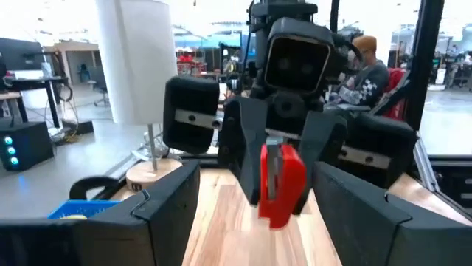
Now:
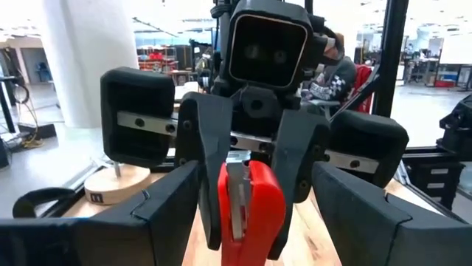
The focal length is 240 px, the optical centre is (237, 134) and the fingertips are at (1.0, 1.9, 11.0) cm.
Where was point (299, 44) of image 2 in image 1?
[322, 59]
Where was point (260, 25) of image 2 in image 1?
[291, 44]
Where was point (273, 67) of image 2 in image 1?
[301, 77]
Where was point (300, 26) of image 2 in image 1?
[324, 45]
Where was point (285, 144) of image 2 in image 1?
[309, 139]
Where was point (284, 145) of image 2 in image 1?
[308, 140]
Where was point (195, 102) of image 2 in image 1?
[238, 103]
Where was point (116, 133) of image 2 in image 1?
[173, 126]
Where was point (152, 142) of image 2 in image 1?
[200, 134]
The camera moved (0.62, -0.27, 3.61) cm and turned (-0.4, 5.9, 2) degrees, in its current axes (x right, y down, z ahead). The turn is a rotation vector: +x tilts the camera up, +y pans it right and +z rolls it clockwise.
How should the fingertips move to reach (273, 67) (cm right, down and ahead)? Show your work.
In image 1: (301, 77)
Lens distortion: small, but the shift is too small to rely on once the turn is undone
Depth ≈ 16.0 cm
Right of the camera = (x − centre x) × depth ÷ focal length = (273 − 237) × 16.0 ÷ 240 = 2.4 cm
Down from the camera = (y − centre y) × depth ÷ focal length = (67 − 134) × 16.0 ÷ 240 = -4.5 cm
Offset = (right, down, depth) − fingertips = (2.4, -4.5, 16.0) − (1.0, 1.9, 11.0) = (1.4, -6.4, 5.0) cm
Between the fingers? no
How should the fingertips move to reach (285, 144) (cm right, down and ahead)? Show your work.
In image 1: (309, 139)
Lens distortion: small
With the camera's turn undone = (309, 139) rotated by (0.4, -5.9, -2) degrees = (283, 135)
Shift in y = 135 − 144 = -9 px, too small to triangulate
Depth ≈ 13.1 cm
Right of the camera = (x − centre x) × depth ÷ focal length = (285 − 237) × 13.1 ÷ 240 = 2.6 cm
Down from the camera = (y − centre y) × depth ÷ focal length = (144 − 134) × 13.1 ÷ 240 = 0.5 cm
Offset = (right, down, depth) − fingertips = (2.6, 0.5, 13.1) − (1.0, 1.9, 11.0) = (1.6, -1.4, 2.1) cm
Between the fingers? no
